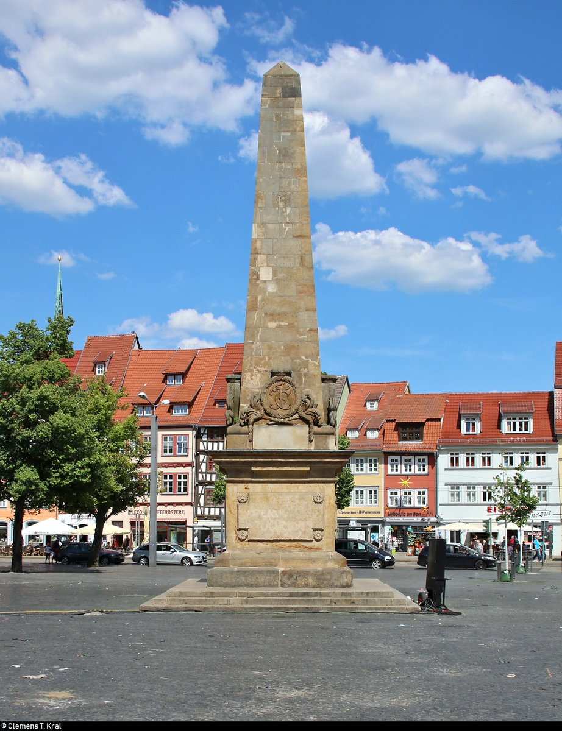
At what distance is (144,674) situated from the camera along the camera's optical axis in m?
8.11

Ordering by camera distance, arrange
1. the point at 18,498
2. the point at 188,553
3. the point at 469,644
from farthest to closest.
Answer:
the point at 188,553 → the point at 18,498 → the point at 469,644

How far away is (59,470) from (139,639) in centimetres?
2335

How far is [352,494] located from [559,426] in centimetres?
1474

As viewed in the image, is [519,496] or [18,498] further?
[519,496]

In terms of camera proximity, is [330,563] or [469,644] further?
[330,563]

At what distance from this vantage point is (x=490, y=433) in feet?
201

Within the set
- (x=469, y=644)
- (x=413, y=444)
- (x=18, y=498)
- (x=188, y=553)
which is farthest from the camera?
(x=413, y=444)

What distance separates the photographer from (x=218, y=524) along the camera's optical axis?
198 ft

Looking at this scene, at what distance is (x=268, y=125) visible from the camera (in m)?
16.8

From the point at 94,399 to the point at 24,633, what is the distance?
2978cm

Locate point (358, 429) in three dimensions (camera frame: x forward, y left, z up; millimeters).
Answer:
(63781, -5514, -4520)

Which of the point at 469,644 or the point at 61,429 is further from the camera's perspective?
the point at 61,429

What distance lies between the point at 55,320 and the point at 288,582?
2340 centimetres

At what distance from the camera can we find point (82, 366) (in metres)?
66.9

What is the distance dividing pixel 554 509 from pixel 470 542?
5.75 meters

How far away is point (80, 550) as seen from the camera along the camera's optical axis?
149ft

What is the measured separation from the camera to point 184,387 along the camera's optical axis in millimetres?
64375

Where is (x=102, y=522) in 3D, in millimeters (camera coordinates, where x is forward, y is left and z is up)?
(40969, 8126, -7182)

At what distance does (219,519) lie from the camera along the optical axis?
60.4m

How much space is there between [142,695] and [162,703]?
1.15 ft

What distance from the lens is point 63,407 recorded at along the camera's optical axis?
33.9 m

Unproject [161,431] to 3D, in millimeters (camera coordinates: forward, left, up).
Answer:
(63031, 8356, -4638)
